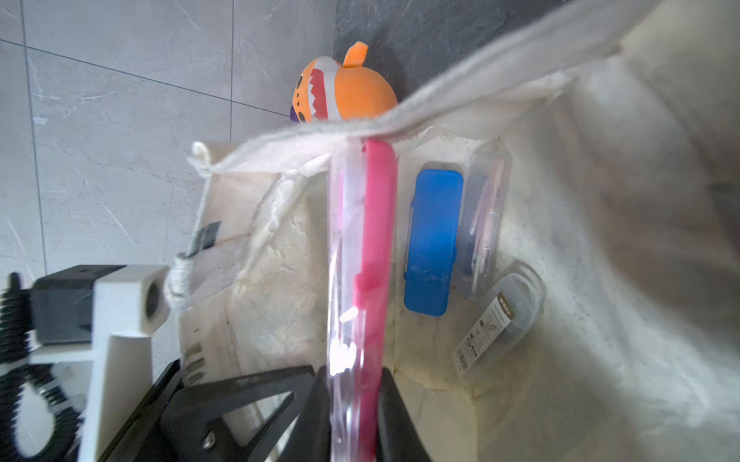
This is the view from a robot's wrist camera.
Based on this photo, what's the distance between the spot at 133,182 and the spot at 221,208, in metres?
I get 0.446m.

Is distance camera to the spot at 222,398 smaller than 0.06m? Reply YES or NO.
NO

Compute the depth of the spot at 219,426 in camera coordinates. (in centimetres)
Maybe 14.4cm.

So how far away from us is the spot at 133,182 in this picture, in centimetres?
That's 42.3cm.

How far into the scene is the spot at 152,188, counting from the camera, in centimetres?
About 43.8cm from the camera.

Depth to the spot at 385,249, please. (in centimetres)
It's about 7.2cm away.

